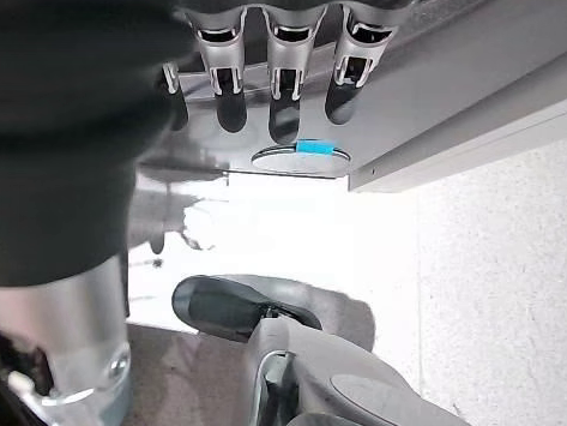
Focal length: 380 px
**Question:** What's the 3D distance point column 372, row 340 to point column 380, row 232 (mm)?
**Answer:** 145 mm

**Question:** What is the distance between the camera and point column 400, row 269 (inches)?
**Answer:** 21.2 in

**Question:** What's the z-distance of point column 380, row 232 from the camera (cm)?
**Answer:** 53.9 cm

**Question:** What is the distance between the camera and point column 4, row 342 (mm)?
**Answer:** 81 mm

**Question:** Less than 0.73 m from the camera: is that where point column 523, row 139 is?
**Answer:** Yes

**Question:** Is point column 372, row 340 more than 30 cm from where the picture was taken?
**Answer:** Yes

